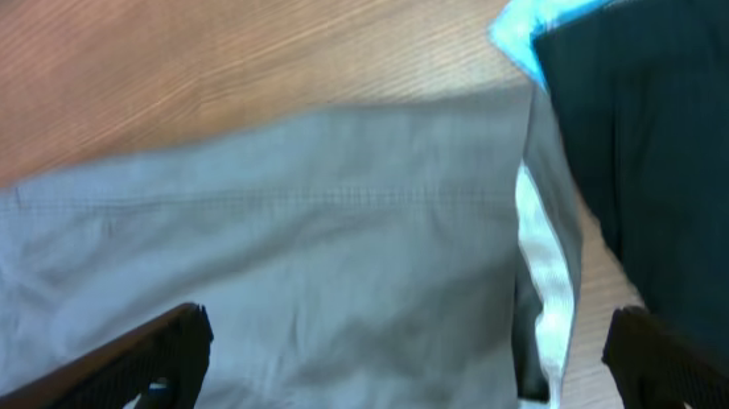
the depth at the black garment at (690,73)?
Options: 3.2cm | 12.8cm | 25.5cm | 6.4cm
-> 25.5cm
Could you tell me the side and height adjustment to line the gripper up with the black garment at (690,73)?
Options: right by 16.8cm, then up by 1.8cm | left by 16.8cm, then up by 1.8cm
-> right by 16.8cm, then up by 1.8cm
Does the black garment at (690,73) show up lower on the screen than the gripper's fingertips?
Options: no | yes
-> no
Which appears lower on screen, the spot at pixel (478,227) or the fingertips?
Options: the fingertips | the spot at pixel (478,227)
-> the fingertips
